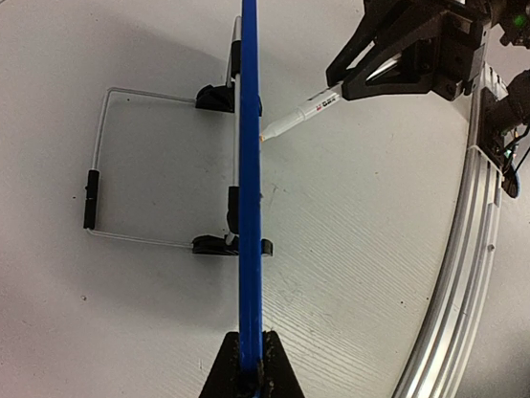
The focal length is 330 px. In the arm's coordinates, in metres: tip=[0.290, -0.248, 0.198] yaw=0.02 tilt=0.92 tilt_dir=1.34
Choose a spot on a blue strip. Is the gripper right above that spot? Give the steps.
Blue strip: pixel (251, 326)
Spot straight below the gripper: (186, 324)
Gap right in the image ~ -0.007 m, ignoring height (the point only appears right of the landing spot because of the viewpoint)
Gap up in the image ~ 0.005 m
Image right, in the arm's axes = (cos(yaw), sin(yaw)) = (cos(0.02), sin(0.02)) = (1.000, 0.020)
Image up, in the arm's axes = (-sin(yaw), cos(yaw)) = (-0.020, 1.000)
Move = gap right * image right + gap up * image up = -0.007 * (1.000, 0.020) + 0.005 * (-0.020, 1.000) = (-0.007, 0.005) m
New position = tip + move = (0.290, -0.248) + (-0.007, 0.005) = (0.283, -0.243) m
Length of the move = sqrt((-0.007)**2 + 0.005**2) = 0.009 m
Lined up (within 0.02 m)? 0.009 < 0.02, so yes
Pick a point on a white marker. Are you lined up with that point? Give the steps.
White marker: pixel (330, 96)
Spot straight below the gripper: (186, 324)
Gap right in the image ~ 0.060 m
Gap up in the image ~ 0.136 m
Image right, in the arm's axes = (cos(yaw), sin(yaw)) = (cos(0.02), sin(0.02)) = (1.000, 0.020)
Image up, in the arm's axes = (-sin(yaw), cos(yaw)) = (-0.020, 1.000)
Move = gap right * image right + gap up * image up = 0.060 * (1.000, 0.020) + 0.136 * (-0.020, 1.000) = (0.057, 0.137) m
New position = tip + move = (0.290, -0.248) + (0.057, 0.137) = (0.347, -0.111) m
Length of the move = sqrt(0.057**2 + 0.137**2) = 0.148 m
Lined up (within 0.02 m)? 0.148 >= 0.02, so no
